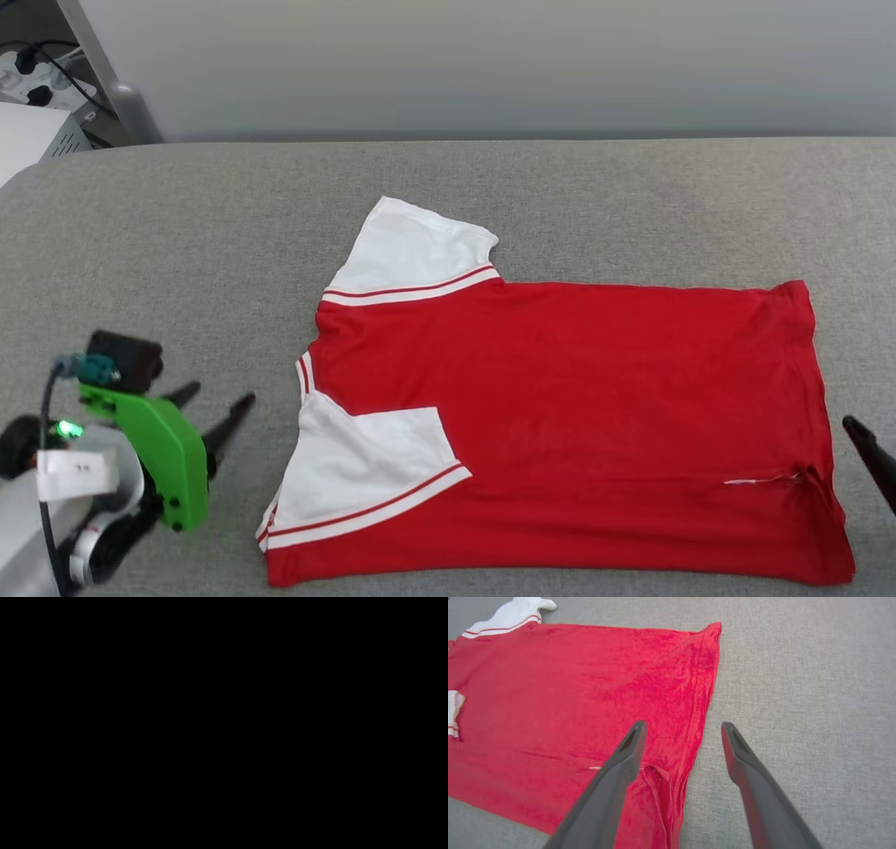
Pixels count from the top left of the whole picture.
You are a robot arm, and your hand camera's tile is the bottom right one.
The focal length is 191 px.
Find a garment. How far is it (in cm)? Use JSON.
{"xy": [584, 686], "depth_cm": 22.7}
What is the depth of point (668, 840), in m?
0.150
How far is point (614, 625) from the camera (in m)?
0.275
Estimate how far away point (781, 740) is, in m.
0.175
